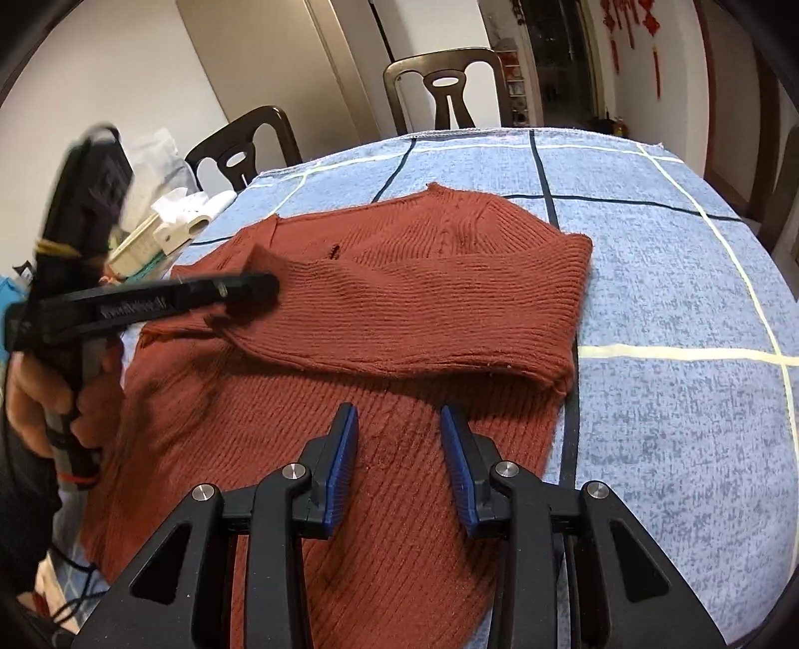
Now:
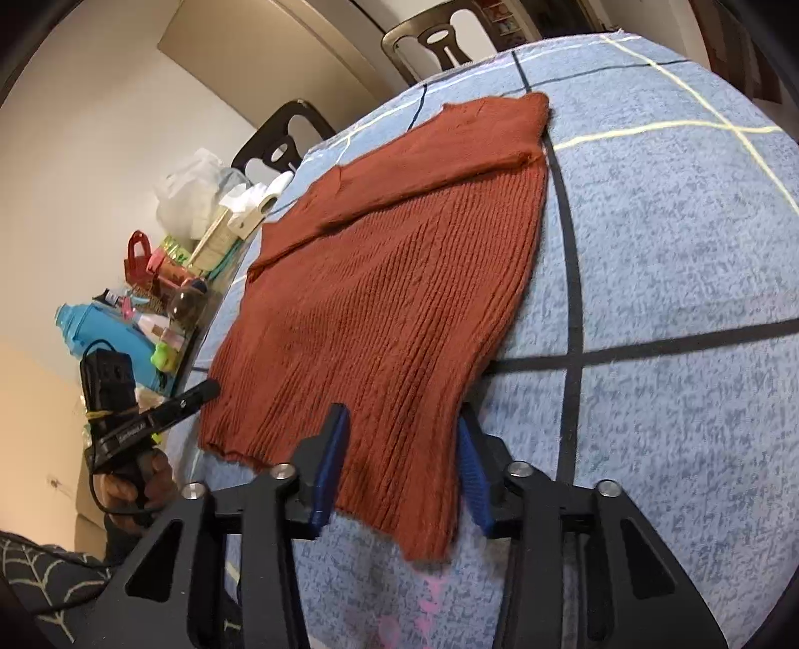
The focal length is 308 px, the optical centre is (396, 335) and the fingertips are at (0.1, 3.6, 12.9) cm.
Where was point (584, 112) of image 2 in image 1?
[627, 284]
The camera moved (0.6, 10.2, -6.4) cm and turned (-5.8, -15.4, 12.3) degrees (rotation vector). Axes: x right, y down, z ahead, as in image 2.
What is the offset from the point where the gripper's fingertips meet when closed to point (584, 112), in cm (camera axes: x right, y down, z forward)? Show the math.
In image 1: (627, 284)
Lens distortion: too large to triangulate
Depth by eye ≈ 15.9 cm
Right of the camera ≈ 14.8 cm
Down from the camera ≈ -17.5 cm
Offset = (right, down, depth) - fingertips = (14.8, -17.5, 15.9) - (0.1, 3.6, 12.9) = (14.7, -21.1, 3.0) cm
Between the fingers? no
